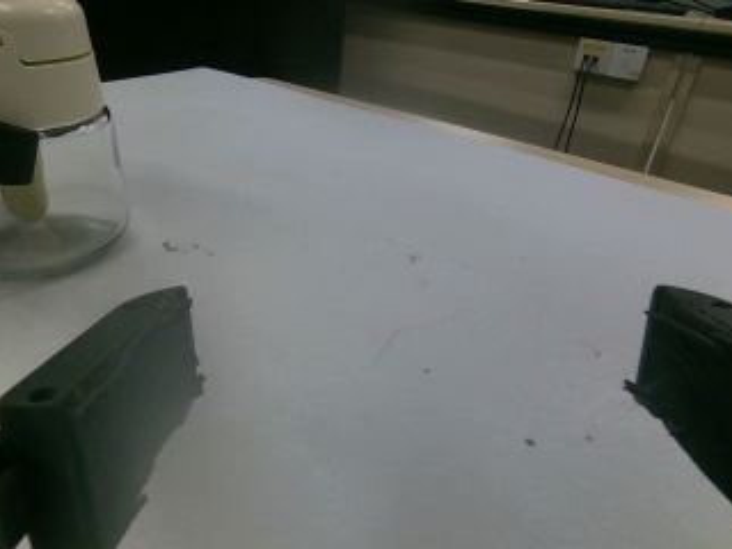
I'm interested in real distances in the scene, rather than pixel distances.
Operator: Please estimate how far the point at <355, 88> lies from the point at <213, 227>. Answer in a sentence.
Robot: It comes to 151.5 centimetres.
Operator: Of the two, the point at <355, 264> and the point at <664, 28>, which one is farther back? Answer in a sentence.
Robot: That would be the point at <664, 28>.
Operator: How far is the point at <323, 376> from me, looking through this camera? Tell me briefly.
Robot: 19.5 centimetres from the camera.
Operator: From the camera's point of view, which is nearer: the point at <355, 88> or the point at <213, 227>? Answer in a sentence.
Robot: The point at <213, 227> is closer.
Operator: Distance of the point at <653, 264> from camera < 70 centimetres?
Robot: yes
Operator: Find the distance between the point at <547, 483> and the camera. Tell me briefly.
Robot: Estimated at 15.9 centimetres.
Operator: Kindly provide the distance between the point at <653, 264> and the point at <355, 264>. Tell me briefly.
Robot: Somewhere around 17.3 centimetres.
